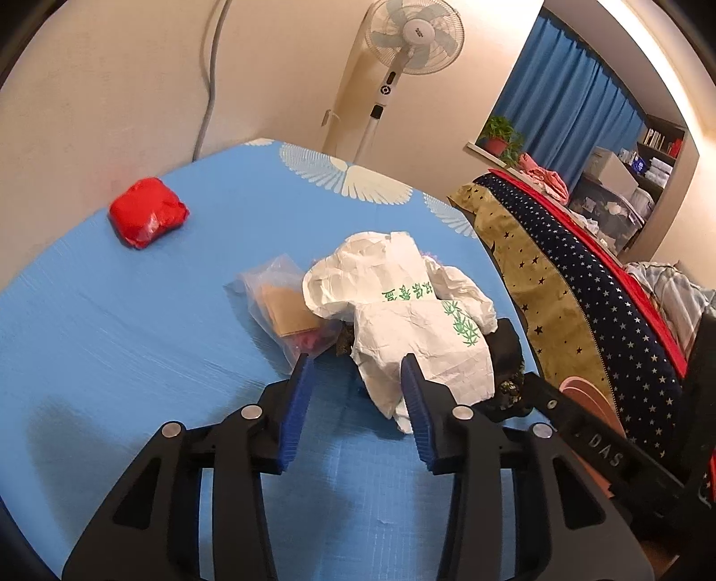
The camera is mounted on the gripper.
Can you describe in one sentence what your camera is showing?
A gripper is held over a blue-covered surface with a crumpled white wrapper, a clear bag and a red bundle on it, with a fan, a curtain and a star-patterned cloth in the background.
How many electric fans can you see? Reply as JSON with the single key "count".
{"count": 1}
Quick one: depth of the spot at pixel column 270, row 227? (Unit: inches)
About 10.4 in
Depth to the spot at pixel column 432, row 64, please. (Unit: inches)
About 34.8 in
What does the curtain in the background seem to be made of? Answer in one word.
Fabric
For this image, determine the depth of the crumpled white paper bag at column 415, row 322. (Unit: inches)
About 5.8 in
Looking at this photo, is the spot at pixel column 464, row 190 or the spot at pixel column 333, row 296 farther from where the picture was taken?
The spot at pixel column 464, row 190
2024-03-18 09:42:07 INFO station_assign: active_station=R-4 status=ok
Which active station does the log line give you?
The active station is R-4.
